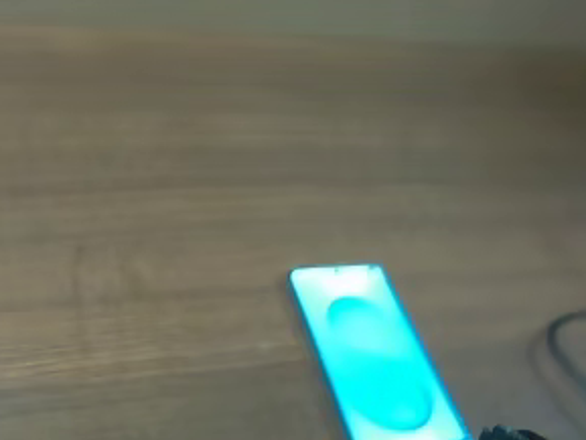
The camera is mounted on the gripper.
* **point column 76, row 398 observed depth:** 33 centimetres
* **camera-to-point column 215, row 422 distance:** 35 centimetres
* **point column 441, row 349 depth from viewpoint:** 43 centimetres
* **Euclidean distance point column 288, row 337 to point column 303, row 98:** 28 centimetres
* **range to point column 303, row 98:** 62 centimetres
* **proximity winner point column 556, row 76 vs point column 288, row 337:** point column 288, row 337
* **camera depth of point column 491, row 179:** 60 centimetres
